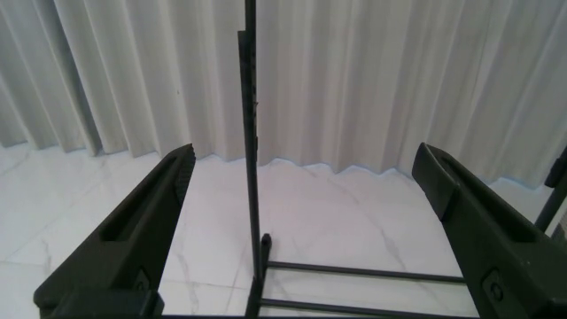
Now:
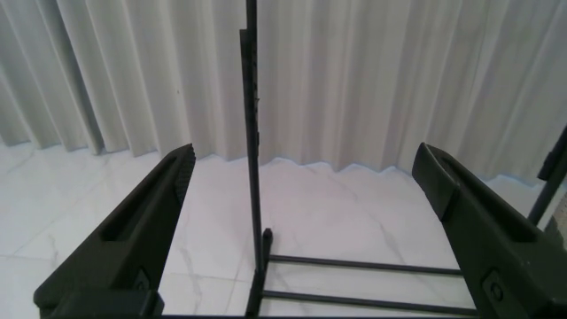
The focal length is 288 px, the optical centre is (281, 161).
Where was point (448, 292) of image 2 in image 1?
[451, 301]
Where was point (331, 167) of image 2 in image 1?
[331, 168]
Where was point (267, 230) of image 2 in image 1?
[266, 236]
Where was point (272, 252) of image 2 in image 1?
[271, 259]
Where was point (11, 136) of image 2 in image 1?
[8, 136]
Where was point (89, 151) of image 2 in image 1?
[86, 152]
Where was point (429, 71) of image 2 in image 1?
[431, 73]
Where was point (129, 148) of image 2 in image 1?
[128, 149]
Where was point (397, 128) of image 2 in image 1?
[398, 131]
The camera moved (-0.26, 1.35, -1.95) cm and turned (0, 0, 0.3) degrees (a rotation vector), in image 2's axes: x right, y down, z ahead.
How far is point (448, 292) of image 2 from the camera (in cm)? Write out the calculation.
In image 1: (451, 301)
Lens distortion: small
Corrected for the turn = (451, 301) rotated by (0, 0, -0.3) degrees = (452, 300)
Disparity in y = 300 − 292 = 8 px, too small to triangulate
Depth by eye ≈ 89.1 cm
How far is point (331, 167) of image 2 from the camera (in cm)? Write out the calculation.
In image 1: (331, 168)
Lens distortion: small
Corrected for the turn = (331, 168) rotated by (0, 0, -0.3) degrees = (331, 168)
Disparity in y = 168 − 167 = 1 px, too small to triangulate
Depth by eye ≈ 153.2 cm
